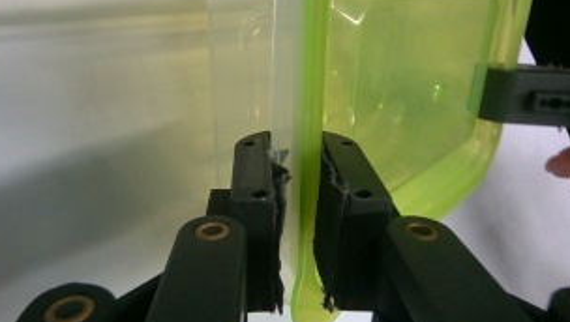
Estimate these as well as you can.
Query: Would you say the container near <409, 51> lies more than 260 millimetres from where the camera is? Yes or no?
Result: no
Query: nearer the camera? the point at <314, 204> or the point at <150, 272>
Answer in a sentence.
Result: The closer one is the point at <314, 204>.
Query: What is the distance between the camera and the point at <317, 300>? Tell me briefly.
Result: Approximately 103 millimetres.
